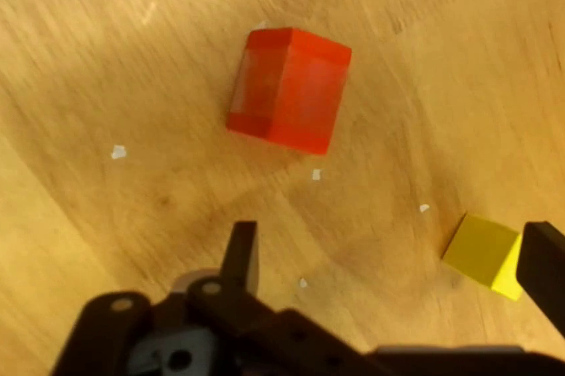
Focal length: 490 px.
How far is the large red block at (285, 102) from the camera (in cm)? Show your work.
Real size ≈ 3.9 cm
Endpoints: (275, 143), (303, 30)
Apparent size = √((303 - 275)² + (143 - 30)²) = 116 px
Distance from the camera = focal length · real size / apparent size = 490 · 3.9 / 116 = 16.5 cm
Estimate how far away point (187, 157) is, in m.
0.19
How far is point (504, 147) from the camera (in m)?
0.24
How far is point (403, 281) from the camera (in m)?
0.24
